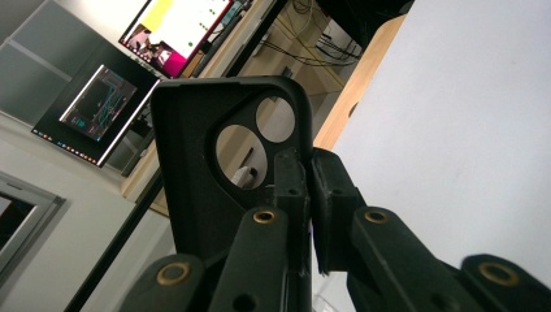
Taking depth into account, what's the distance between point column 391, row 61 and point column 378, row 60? 3.0 in
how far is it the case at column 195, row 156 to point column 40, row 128 67.4 in
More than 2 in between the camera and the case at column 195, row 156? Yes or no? Yes
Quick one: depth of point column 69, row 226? 46.0 in
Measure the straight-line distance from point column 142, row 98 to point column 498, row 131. 66.7 in
